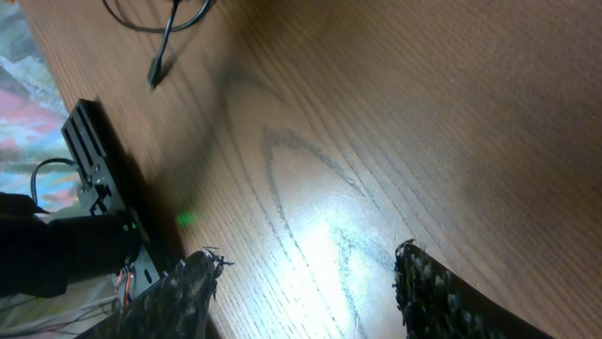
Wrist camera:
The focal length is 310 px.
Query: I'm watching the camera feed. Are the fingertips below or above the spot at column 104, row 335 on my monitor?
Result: In the photo, the fingertips are above the spot at column 104, row 335.
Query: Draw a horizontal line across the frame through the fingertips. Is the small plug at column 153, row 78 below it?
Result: No.
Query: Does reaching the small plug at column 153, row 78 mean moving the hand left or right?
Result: Left, as far as I can tell.
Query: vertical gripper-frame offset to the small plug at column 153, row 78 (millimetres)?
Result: Jog 19mm up.
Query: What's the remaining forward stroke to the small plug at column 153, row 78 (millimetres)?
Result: About 293mm along the axis.
